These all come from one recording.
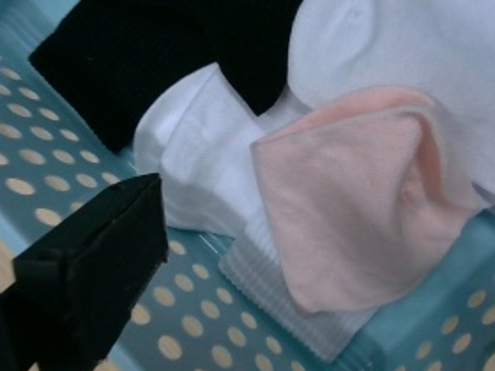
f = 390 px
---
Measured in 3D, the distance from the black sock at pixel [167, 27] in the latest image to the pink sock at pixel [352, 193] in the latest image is 12.4 cm.
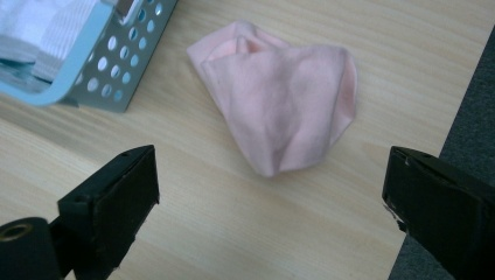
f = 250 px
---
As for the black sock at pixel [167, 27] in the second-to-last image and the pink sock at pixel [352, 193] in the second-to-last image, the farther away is the black sock.
